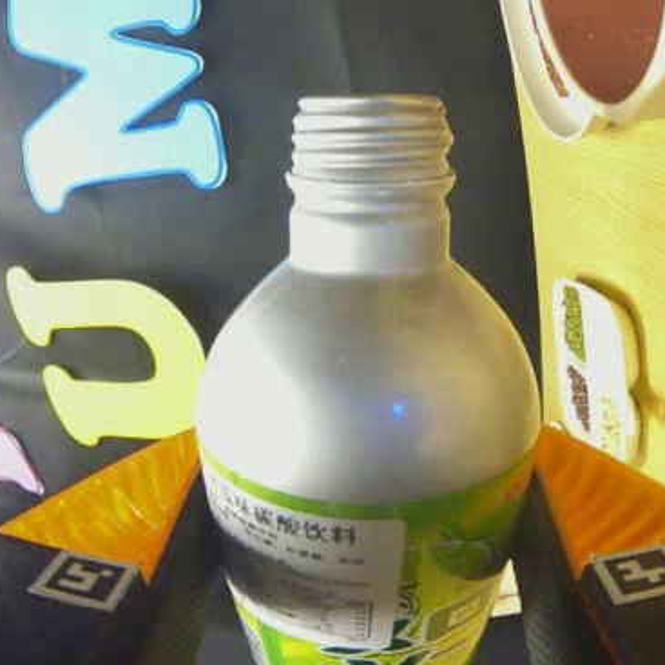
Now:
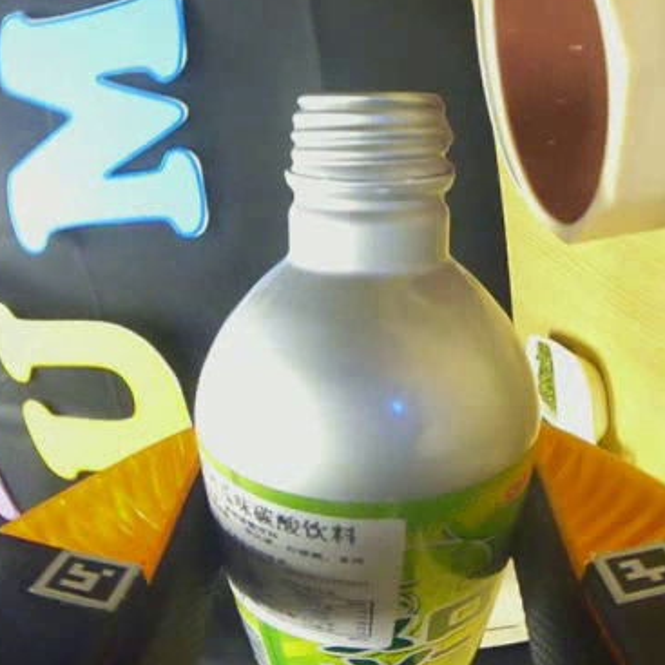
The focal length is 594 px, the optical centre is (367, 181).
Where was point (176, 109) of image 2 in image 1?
[191, 61]
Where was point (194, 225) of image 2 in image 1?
[212, 176]
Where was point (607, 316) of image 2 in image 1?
[638, 253]
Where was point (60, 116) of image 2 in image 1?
[75, 73]
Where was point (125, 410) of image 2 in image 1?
[146, 371]
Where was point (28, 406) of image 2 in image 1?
[47, 372]
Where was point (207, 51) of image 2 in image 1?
[221, 2]
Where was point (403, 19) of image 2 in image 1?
out of view
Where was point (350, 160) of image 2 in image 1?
moved
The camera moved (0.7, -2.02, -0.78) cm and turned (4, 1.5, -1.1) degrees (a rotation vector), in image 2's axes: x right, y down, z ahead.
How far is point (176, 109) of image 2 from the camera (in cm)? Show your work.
Match in image 1: (191, 61)
Lens distortion: too large to triangulate
Depth ≈ 66.3 cm
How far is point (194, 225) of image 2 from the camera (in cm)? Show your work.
Match in image 1: (212, 176)
Lens distortion: too large to triangulate
Depth ≈ 67.4 cm
